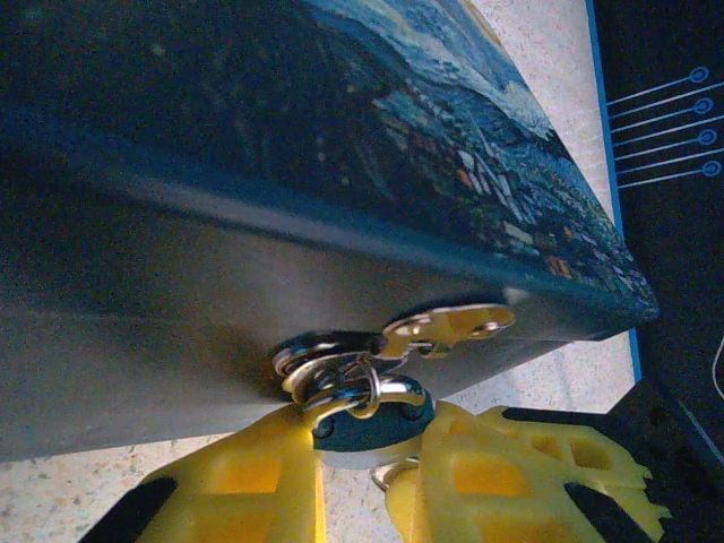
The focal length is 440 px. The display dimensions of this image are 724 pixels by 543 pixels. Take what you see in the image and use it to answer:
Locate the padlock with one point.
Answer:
[369,428]

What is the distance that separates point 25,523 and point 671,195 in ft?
2.124

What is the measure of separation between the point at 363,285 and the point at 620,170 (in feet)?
2.053

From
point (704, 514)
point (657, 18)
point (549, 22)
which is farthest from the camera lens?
point (657, 18)

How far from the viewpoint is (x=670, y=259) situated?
1.765ft

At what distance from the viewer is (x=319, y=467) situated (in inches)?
2.82

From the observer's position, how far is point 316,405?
0.080 meters

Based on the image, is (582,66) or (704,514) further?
(582,66)

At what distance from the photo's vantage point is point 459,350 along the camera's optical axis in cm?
9.9

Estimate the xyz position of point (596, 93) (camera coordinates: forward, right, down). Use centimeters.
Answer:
(51.9, 27.9, -21.1)

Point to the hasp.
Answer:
(448, 326)

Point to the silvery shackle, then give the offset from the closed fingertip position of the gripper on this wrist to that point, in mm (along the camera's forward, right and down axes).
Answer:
[364, 391], offset (-12, -1, -12)

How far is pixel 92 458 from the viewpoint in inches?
4.72

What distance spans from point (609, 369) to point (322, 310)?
0.466 meters

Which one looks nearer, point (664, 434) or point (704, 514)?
point (704, 514)

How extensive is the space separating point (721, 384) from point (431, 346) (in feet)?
1.968

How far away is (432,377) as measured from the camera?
116 mm

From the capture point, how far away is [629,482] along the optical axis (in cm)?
11.3

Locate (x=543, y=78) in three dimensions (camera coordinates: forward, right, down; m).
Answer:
(0.397, 0.165, -0.175)

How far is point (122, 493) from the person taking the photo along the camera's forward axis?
0.406ft
